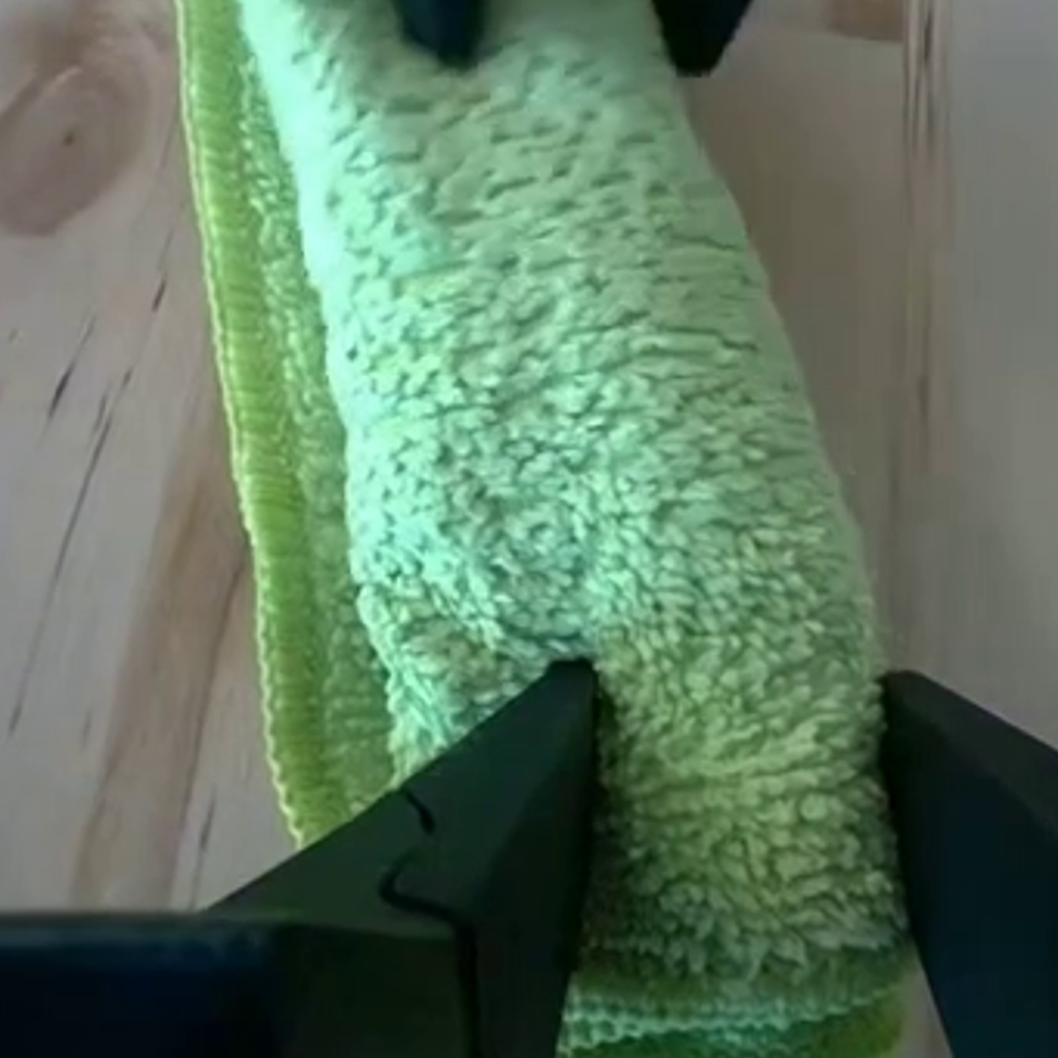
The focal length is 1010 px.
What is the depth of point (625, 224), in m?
0.10
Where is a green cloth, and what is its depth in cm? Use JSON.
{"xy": [538, 488], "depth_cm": 9.7}
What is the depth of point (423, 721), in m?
0.10
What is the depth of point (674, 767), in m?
0.09
